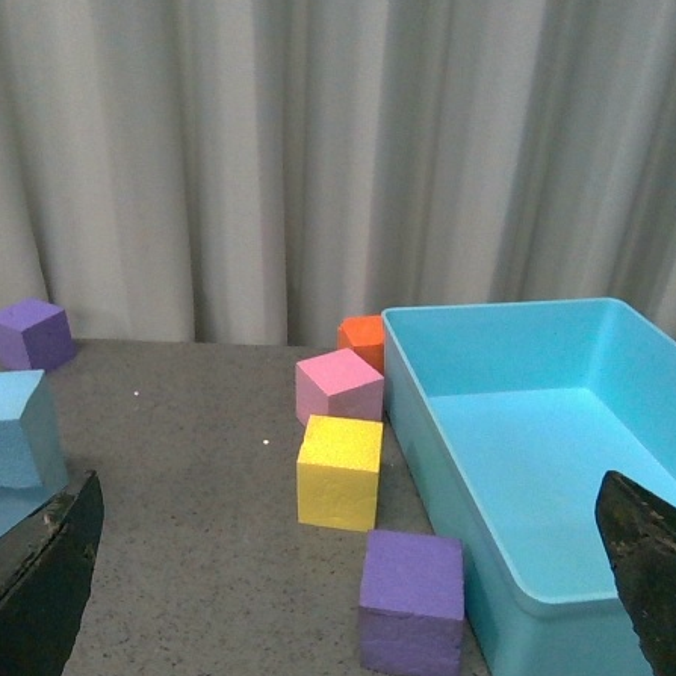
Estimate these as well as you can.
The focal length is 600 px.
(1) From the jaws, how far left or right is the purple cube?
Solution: 61 millimeters to the right, more or less.
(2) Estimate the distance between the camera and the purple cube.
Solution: Approximately 334 millimeters.
